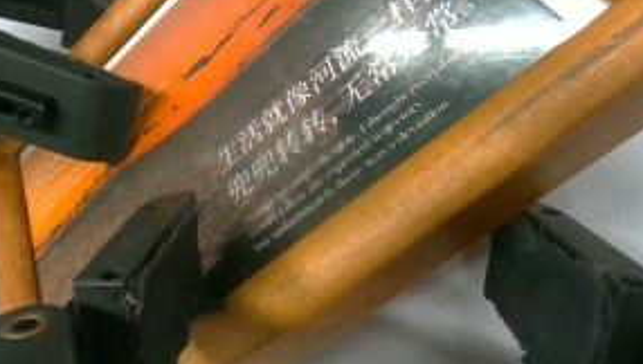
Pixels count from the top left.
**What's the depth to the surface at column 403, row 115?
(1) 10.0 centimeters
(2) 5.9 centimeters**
1

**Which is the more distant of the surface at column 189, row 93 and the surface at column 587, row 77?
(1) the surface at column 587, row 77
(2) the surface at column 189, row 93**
2

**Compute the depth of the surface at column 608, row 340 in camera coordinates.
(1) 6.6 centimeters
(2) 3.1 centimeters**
1

